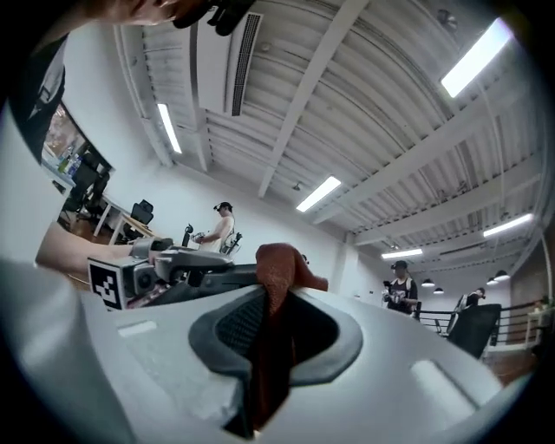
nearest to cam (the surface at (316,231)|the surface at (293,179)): the surface at (293,179)
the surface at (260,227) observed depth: 3.41 metres
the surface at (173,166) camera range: 3.11 metres
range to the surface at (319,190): 2.08 metres
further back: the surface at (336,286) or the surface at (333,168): the surface at (336,286)
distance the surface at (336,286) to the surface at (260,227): 2.74 metres
